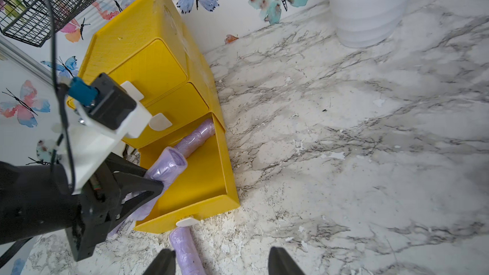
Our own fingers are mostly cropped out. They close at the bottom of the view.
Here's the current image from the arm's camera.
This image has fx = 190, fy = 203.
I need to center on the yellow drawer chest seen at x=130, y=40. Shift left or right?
That's left.
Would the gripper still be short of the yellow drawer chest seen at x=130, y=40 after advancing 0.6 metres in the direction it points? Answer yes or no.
no
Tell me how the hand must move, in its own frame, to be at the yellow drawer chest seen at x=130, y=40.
Shift 0.139 metres left, 0.098 metres up and 0.282 metres forward.
